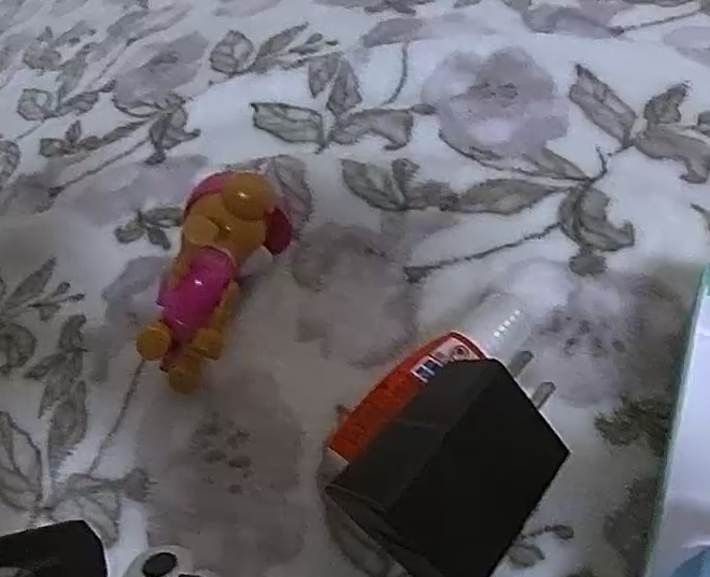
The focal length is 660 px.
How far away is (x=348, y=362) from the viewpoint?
0.220 m

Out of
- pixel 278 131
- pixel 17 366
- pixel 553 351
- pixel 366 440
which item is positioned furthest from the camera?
pixel 278 131

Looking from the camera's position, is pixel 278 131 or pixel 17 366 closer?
pixel 17 366

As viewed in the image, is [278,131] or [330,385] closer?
[330,385]

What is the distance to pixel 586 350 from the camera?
0.202m

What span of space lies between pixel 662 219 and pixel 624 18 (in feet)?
0.490

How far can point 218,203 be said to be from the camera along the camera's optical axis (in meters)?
0.229

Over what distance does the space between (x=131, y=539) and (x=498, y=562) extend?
120mm

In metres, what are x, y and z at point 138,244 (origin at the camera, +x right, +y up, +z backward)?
(-0.095, 0.021, -0.279)

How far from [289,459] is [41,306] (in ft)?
0.478

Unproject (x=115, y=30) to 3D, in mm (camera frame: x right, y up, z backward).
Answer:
(-176, 185, -428)

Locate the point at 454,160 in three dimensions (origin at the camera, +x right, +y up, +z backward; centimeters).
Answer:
(3.9, 5.2, -26.5)

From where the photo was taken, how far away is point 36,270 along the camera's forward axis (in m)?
0.287

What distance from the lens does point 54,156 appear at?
0.345 m

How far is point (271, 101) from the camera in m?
0.315

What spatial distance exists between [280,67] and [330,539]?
9.70 inches

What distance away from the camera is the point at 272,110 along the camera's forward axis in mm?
310

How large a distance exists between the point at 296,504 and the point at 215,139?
0.615 ft

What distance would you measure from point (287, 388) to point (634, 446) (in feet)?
0.370

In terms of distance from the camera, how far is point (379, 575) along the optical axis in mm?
175

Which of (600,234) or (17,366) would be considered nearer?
(600,234)

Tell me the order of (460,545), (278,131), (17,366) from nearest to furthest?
(460,545) → (17,366) → (278,131)

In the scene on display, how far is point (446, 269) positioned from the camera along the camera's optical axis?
23.3cm
